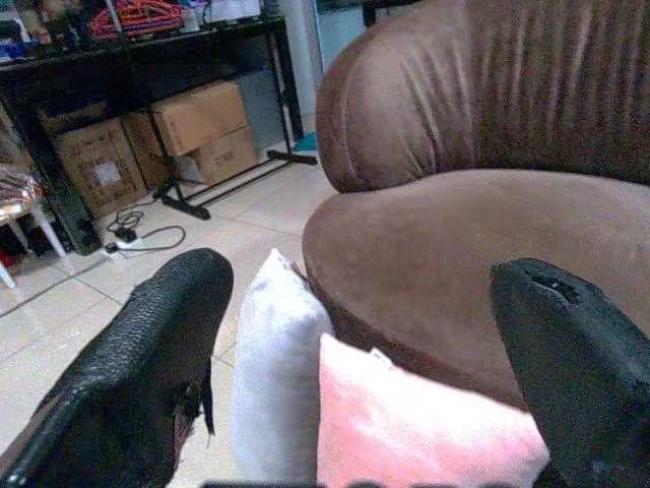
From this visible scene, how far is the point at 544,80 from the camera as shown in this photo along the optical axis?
0.736 metres

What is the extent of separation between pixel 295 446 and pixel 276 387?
0.094 m

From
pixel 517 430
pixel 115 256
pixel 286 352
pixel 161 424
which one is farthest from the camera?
pixel 115 256

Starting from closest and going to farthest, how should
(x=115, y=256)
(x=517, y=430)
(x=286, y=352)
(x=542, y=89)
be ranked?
(x=517, y=430), (x=286, y=352), (x=542, y=89), (x=115, y=256)

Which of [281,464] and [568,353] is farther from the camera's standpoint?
[281,464]

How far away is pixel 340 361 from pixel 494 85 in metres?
0.600

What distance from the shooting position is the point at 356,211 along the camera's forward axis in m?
0.714

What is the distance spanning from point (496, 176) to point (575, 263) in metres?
0.323

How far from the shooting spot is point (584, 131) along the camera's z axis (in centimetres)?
72.1

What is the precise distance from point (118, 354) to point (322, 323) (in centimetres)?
50.3

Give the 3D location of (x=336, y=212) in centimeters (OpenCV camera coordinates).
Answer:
(1.3, -5.8, 74.3)

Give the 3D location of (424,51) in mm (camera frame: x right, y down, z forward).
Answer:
(181, -372, 787)

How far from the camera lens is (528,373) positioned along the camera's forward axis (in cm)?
8.6

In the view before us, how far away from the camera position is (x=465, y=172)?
832mm

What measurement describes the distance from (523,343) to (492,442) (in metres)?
0.359

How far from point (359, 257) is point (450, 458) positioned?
284mm

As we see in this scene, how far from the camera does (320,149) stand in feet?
2.653

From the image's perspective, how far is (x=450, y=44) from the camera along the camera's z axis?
0.790 metres

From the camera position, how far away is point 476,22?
2.564ft

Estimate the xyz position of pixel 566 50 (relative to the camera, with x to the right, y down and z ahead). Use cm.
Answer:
(41.2, -34.0, 71.4)

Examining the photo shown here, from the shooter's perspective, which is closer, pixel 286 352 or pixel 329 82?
pixel 286 352

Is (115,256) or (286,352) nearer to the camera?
(286,352)

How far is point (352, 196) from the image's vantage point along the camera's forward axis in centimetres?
80.1
